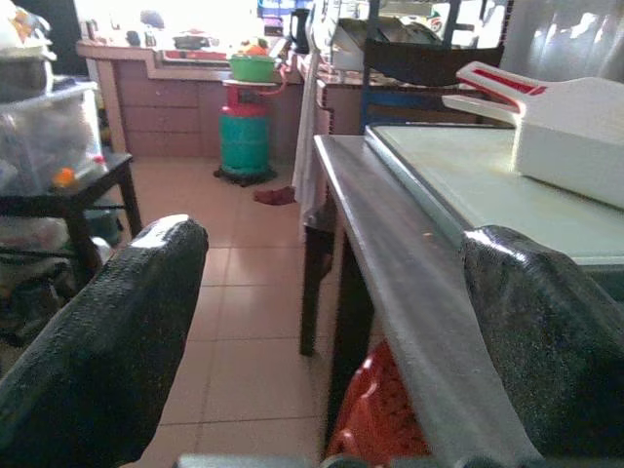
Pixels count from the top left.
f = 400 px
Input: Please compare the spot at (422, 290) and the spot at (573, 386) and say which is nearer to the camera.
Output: The spot at (573, 386), I think.
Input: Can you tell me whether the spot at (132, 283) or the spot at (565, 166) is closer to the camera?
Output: That would be the spot at (132, 283).
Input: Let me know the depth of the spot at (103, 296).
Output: Its depth is about 6.5 cm.
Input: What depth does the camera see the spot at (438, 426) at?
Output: 15.4 cm, roughly.
